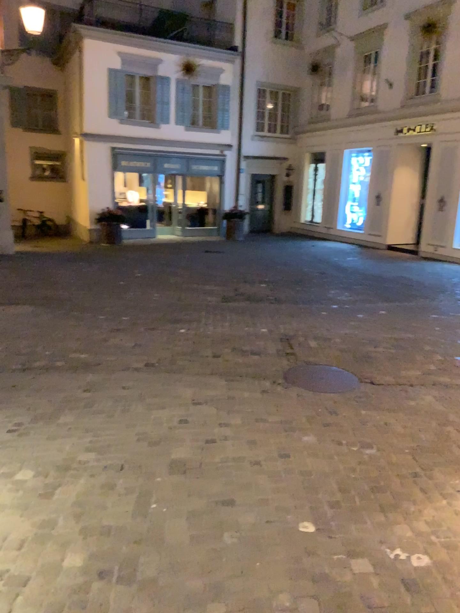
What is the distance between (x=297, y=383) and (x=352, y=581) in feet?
8.40

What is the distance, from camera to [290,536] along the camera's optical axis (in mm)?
2590

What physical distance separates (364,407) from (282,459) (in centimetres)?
121

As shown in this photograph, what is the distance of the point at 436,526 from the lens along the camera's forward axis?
2.70 m

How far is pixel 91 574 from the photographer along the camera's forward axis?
89.7 inches

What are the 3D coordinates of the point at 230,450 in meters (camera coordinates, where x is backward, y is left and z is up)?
(-3.48, -0.01, -1.03)

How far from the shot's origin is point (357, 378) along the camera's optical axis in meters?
4.95

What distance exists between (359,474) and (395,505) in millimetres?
347

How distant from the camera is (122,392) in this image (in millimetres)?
4418

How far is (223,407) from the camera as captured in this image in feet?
13.8

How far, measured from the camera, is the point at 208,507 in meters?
2.81

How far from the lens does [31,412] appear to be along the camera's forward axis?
3971mm

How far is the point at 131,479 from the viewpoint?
3.07 meters

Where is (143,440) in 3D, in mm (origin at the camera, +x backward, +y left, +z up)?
(-3568, 598, -988)

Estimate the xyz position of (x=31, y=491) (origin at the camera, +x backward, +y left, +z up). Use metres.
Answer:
(-2.91, 1.13, -1.09)

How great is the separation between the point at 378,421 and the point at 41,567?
266 centimetres
